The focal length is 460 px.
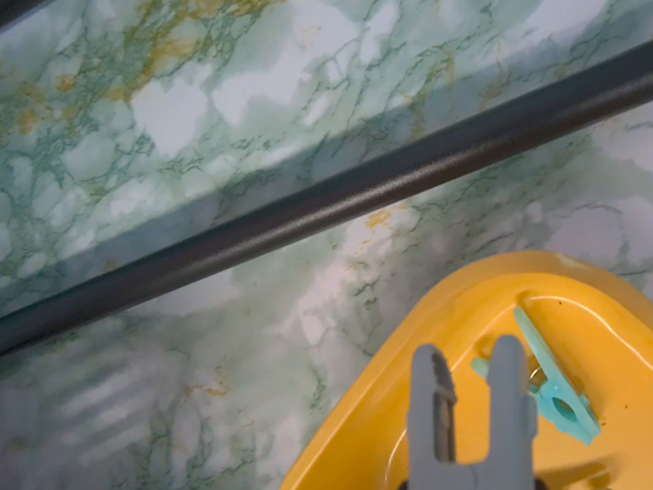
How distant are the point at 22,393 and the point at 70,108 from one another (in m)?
0.153

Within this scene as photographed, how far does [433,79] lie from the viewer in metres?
0.204

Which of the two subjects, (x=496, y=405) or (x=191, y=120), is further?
(x=191, y=120)

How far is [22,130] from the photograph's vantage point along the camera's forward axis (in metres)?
0.323

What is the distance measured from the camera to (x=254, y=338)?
0.246m

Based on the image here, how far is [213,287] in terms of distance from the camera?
25.8 centimetres

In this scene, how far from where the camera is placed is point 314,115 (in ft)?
0.764

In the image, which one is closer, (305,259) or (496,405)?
(496,405)

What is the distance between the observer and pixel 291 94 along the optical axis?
23.9cm

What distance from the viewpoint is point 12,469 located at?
31.9 cm

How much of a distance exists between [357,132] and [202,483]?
0.599ft

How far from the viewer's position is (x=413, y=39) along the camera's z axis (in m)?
0.209

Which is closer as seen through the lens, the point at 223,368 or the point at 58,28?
the point at 223,368

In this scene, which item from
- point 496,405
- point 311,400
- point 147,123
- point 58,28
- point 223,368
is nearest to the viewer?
point 496,405

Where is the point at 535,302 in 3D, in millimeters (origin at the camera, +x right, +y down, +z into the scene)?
(84, 22, 171)

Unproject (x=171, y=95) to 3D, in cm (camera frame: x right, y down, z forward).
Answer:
(-7.6, -7.3, 27.4)

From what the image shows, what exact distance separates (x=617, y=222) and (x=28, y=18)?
0.342m

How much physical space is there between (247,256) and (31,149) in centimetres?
18.0

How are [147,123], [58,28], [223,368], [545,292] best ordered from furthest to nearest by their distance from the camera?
[58,28] → [147,123] → [223,368] → [545,292]

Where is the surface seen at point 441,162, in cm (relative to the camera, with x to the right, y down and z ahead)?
(4.3, -2.9, 16.6)

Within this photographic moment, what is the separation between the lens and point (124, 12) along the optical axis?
290 mm

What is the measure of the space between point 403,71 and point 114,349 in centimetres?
20.7

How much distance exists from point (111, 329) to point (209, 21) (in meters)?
0.162
